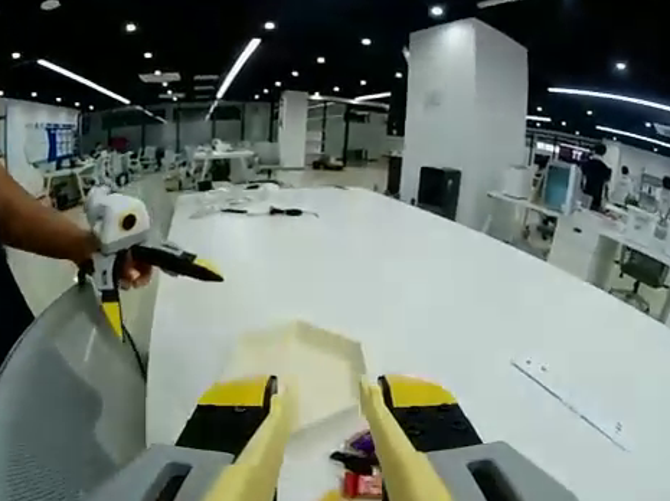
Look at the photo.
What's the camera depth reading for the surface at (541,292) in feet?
2.3 feet
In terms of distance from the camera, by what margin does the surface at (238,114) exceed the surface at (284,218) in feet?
14.3 feet
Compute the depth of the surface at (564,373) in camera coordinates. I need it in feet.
1.3 feet
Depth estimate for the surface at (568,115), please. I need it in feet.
14.2 feet
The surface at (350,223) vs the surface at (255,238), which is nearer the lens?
The surface at (255,238)
